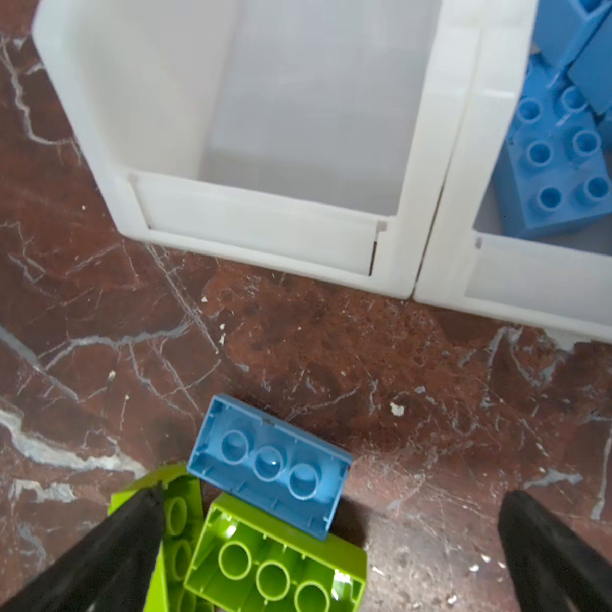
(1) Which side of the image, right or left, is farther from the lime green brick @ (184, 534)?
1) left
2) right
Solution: 2)
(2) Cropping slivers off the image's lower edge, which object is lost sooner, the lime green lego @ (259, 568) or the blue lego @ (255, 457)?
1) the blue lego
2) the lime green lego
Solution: 2)
